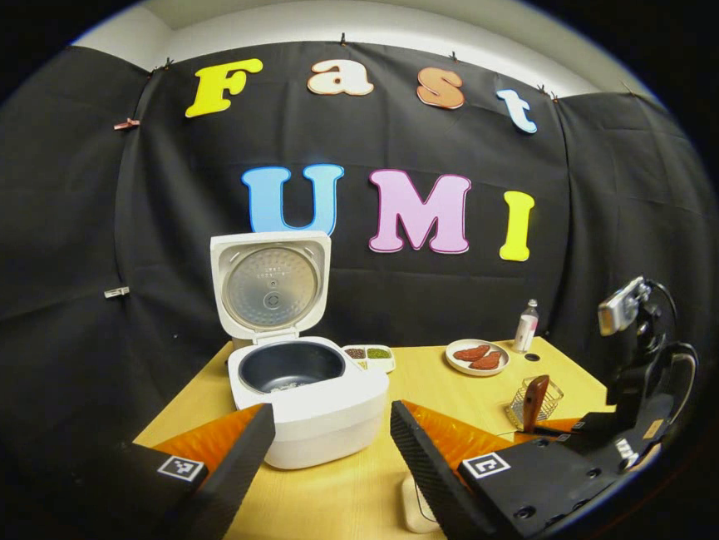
Operator: If I'm looking through this camera, how far away is the white rice cooker at column 307, row 395?
Robot: 31.0 centimetres
Operator: Which is closer: pixel column 408, row 135, pixel column 180, row 445?
Robot: Pixel column 180, row 445
Operator: What margin of depth does pixel column 542, row 216 have over pixel column 233, row 279?
Robot: 41.6 centimetres
Operator: Now determine: pixel column 376, row 429 or pixel column 307, row 311, which is farther from the camera?
Robot: Pixel column 307, row 311
Operator: what depth is pixel column 315, row 372 at
Robot: 53.6 centimetres
